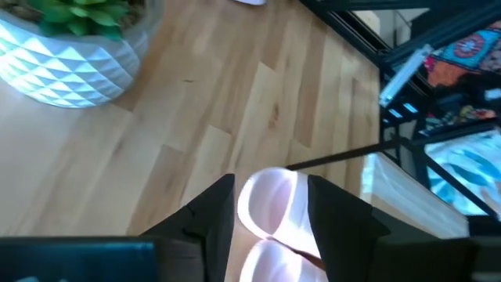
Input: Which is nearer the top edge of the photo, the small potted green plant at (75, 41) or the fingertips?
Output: the small potted green plant at (75, 41)
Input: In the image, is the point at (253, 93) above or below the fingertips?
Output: above
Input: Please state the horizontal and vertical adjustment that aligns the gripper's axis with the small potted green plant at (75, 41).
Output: left: 12.2 centimetres; up: 6.1 centimetres
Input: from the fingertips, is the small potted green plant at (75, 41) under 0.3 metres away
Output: yes
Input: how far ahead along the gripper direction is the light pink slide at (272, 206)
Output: roughly 19.5 centimetres
